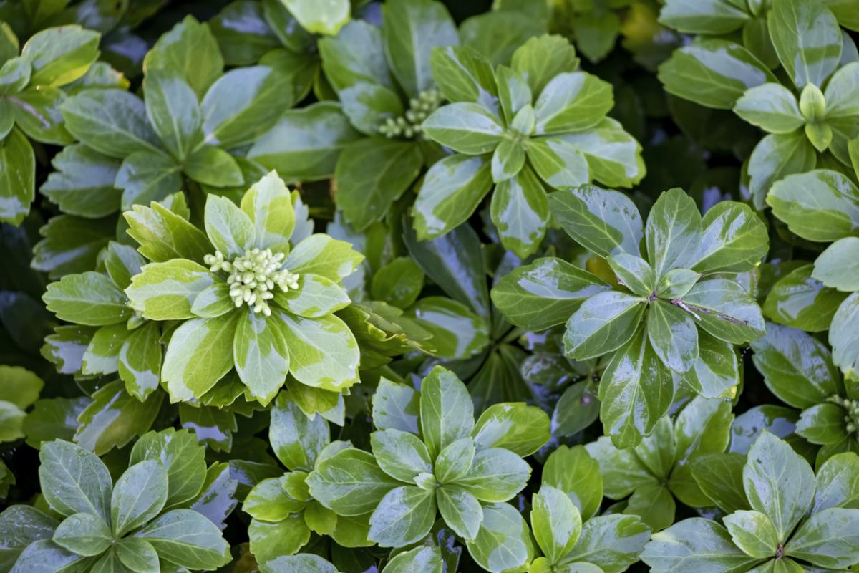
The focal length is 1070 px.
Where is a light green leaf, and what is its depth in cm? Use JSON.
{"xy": [778, 483], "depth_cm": 47.9}
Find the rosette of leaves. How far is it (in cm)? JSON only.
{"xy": [647, 299], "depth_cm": 48.4}
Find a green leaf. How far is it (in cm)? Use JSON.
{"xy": [713, 73], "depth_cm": 56.9}
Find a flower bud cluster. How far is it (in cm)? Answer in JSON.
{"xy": [253, 276], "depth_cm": 47.8}
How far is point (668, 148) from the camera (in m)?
0.654
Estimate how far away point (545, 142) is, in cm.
54.7
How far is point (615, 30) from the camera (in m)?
0.658
